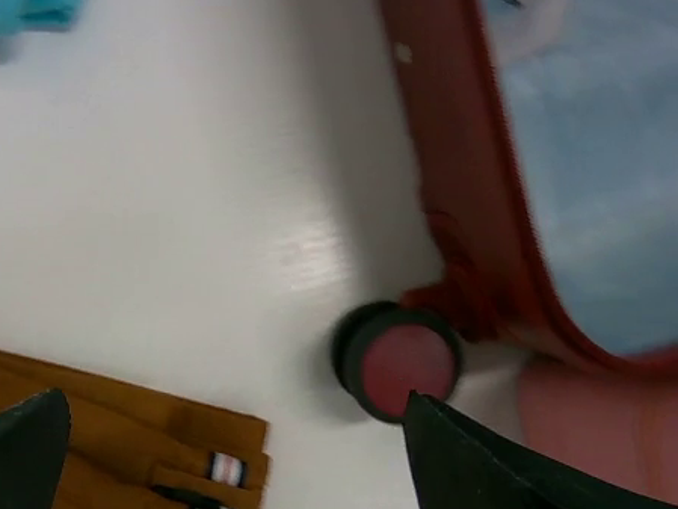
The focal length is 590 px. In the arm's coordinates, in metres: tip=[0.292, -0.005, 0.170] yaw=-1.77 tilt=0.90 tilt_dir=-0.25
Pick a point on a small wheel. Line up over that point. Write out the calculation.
Small wheel: pixel (399, 360)
Going straight down, the gripper lands at: (227, 377)
Error right in the picture: about 0.078 m
Error up in the picture: about 0.009 m
Picture right, in the arm's axes = (cos(yaw), sin(yaw)) = (cos(-1.77), sin(-1.77)) = (-0.198, -0.980)
Picture up, in the arm's axes = (-sin(yaw), cos(yaw)) = (0.980, -0.198)
Move = error right * picture right + error up * picture up = 0.078 * (-0.198, -0.980) + 0.009 * (0.980, -0.198) = (-0.007, -0.078) m
New position = tip + move = (0.292, -0.005) + (-0.007, -0.078) = (0.285, -0.083) m
Length of the move = sqrt((-0.007)^2 + (-0.078)^2) = 0.078 m
Lined up already (within 0.02 m)? 0.078 >= 0.02, so no
